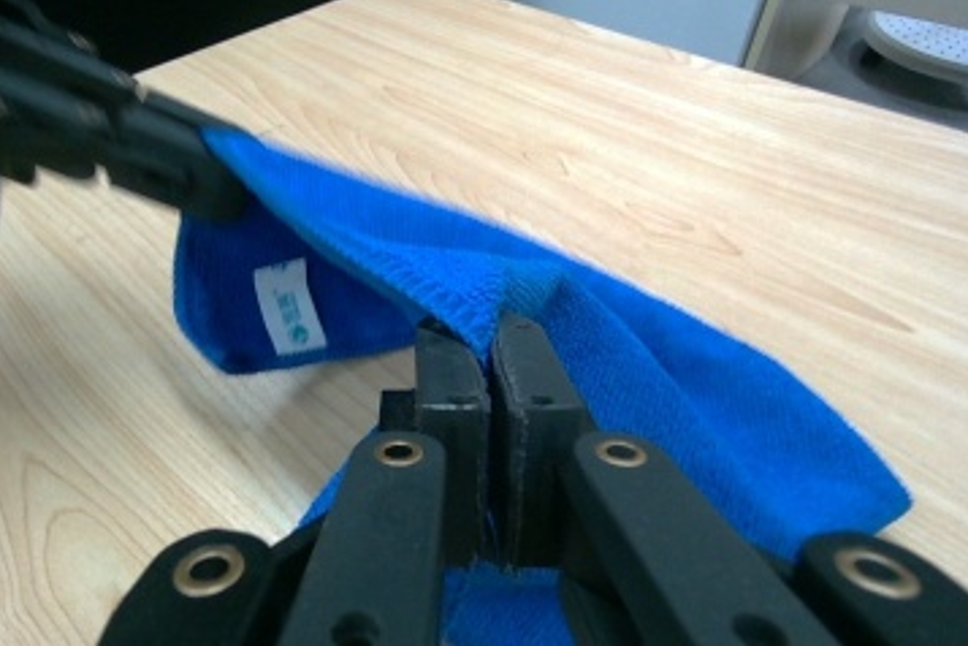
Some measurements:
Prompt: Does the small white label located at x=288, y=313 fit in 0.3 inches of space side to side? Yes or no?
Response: no

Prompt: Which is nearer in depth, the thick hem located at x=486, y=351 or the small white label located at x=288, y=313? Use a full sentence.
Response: In this photo, of the thick hem located at x=486, y=351 and the small white label located at x=288, y=313, the one closer to the camera is the thick hem.

